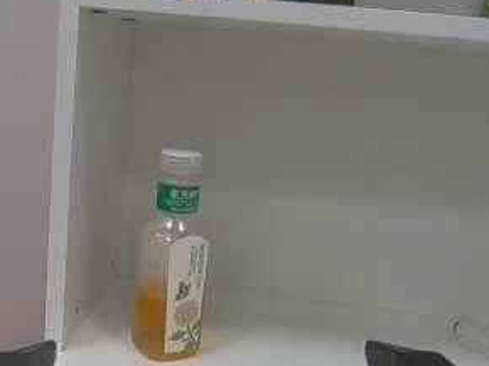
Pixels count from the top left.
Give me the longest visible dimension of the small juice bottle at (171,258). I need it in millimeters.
Approx. 206 millimeters
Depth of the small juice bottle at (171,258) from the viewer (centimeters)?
Approx. 62.4 centimeters
